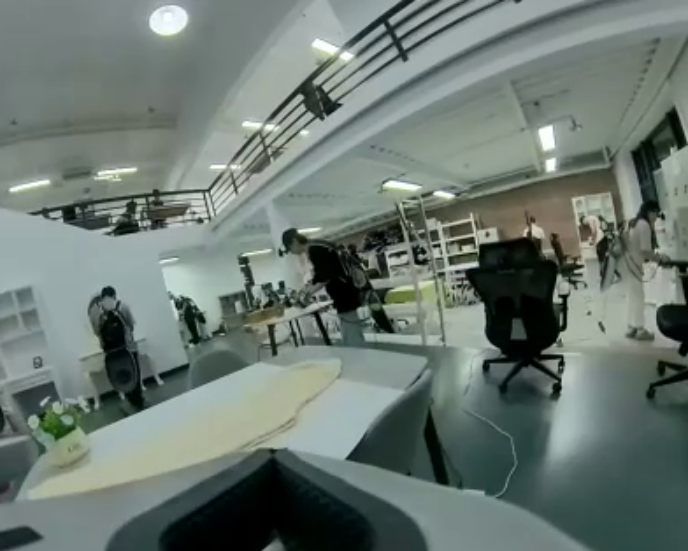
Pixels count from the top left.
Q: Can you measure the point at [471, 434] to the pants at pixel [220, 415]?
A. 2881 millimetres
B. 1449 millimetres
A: B
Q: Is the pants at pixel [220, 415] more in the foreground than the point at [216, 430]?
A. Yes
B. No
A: B
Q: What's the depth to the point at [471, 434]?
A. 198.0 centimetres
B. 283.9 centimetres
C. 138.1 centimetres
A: C
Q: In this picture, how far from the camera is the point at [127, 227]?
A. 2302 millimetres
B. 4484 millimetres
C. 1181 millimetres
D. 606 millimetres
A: B
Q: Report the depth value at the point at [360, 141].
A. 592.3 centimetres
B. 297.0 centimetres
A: B
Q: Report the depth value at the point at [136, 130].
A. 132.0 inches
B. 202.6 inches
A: B
